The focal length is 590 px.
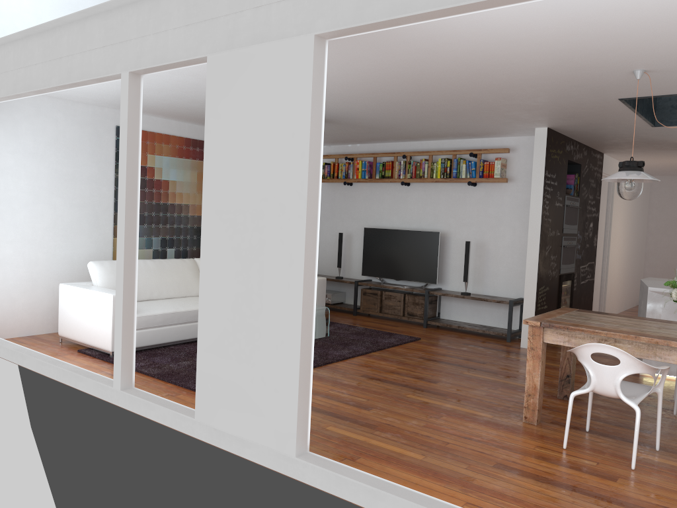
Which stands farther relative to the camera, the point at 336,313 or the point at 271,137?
the point at 336,313

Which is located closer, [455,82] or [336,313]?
[455,82]

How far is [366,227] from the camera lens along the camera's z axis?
849 cm

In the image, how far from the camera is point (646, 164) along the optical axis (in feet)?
31.4

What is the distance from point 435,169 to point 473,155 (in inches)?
21.8

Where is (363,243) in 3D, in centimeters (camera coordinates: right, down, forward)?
(37, -16, 852)

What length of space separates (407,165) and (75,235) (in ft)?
14.2

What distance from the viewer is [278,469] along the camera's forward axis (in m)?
3.16

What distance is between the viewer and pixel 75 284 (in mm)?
5814

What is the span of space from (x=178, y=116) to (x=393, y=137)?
279 cm

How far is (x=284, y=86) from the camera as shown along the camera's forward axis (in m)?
2.95

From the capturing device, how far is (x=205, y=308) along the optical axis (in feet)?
11.0

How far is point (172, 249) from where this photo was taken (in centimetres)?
747

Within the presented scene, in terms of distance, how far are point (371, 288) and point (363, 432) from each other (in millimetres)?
4768

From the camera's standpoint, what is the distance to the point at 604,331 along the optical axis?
379cm

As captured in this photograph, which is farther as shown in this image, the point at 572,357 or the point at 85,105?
the point at 85,105

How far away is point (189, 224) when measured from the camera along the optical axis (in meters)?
7.65

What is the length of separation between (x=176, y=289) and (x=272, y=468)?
3.68 m

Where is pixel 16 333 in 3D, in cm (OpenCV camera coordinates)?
(-332, 81, 603)

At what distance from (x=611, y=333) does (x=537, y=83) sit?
2.02 m

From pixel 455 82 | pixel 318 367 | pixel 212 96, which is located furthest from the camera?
pixel 318 367

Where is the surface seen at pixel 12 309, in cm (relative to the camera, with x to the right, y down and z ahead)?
(-333, 57, 599)

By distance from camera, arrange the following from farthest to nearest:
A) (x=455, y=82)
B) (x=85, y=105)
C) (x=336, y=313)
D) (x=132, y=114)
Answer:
(x=336, y=313)
(x=85, y=105)
(x=455, y=82)
(x=132, y=114)
